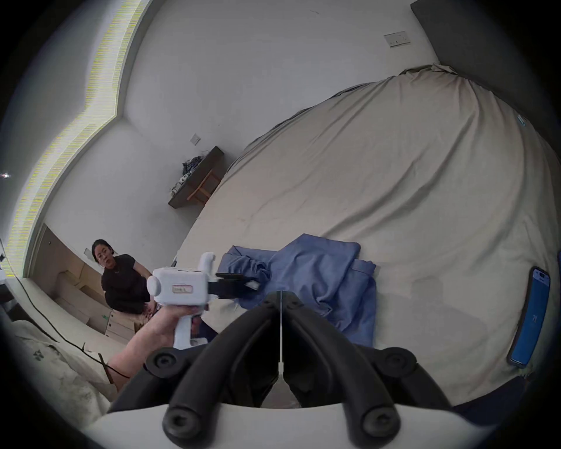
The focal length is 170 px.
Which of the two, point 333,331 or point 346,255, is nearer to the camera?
point 333,331

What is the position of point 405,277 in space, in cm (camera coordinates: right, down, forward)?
(19.9, 8.3, 20.7)

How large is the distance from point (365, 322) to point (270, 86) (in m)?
1.510

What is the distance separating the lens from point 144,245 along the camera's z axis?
1.747 metres

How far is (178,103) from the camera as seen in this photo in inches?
49.56

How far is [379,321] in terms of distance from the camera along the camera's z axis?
0.644ft

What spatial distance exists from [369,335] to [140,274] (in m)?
1.662

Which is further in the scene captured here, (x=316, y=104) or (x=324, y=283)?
(x=316, y=104)

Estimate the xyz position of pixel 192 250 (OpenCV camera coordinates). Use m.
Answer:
(-0.521, 0.154, 0.890)

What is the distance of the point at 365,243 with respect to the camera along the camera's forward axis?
0.944 feet

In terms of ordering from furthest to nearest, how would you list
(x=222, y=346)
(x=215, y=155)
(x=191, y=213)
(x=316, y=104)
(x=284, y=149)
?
(x=191, y=213) > (x=215, y=155) > (x=316, y=104) > (x=284, y=149) > (x=222, y=346)

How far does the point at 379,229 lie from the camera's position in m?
0.283

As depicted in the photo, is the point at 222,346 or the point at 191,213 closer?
the point at 222,346

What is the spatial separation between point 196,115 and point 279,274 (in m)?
1.866

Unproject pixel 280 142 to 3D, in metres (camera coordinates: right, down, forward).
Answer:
(0.005, -0.513, 0.955)

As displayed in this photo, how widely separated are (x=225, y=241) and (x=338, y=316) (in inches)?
21.33

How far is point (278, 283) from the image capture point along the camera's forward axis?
1.131 feet

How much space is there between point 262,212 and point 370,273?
0.434 meters

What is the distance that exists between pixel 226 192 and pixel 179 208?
156.1cm

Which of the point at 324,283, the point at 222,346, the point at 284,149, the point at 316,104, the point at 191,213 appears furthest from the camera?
the point at 191,213

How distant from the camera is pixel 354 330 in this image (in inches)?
7.86

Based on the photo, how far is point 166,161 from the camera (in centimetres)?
200.3

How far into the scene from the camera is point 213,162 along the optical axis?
1676mm
